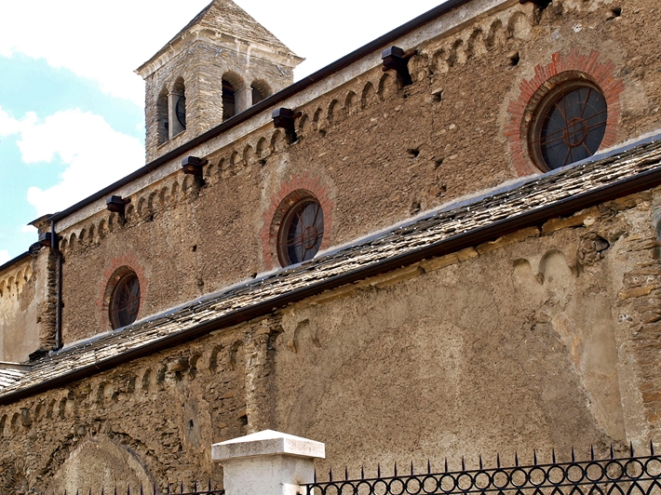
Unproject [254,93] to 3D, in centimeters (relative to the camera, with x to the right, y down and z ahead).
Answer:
(-183, -371, 2486)

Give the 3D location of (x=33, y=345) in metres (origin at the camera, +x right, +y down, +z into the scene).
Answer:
(-5.69, 1.88, 19.46)

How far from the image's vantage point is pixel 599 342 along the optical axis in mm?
8718

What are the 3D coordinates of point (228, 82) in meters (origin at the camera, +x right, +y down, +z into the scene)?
(-2.45, -3.97, 24.78)

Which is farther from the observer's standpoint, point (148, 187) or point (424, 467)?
point (148, 187)

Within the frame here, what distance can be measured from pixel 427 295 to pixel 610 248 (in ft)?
6.59

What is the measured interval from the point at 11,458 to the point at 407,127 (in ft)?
24.9

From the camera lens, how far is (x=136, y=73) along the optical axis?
26.3 meters

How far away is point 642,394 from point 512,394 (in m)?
1.32

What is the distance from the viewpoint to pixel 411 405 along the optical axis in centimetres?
998

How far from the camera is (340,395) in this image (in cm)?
1069

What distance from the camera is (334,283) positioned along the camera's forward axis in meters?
10.8

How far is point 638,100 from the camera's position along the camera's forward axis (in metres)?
10.7

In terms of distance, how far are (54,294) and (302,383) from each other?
901cm

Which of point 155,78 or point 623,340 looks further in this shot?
point 155,78

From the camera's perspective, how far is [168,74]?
25.1m

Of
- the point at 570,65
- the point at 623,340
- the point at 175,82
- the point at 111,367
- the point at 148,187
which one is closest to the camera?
the point at 623,340

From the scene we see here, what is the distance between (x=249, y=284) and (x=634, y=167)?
21.8 feet

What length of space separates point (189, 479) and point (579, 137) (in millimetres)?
5989

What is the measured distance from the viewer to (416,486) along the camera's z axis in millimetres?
9572

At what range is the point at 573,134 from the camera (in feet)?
37.8

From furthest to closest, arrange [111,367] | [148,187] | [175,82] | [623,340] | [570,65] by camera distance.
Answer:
1. [175,82]
2. [148,187]
3. [111,367]
4. [570,65]
5. [623,340]

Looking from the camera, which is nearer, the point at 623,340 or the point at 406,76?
the point at 623,340
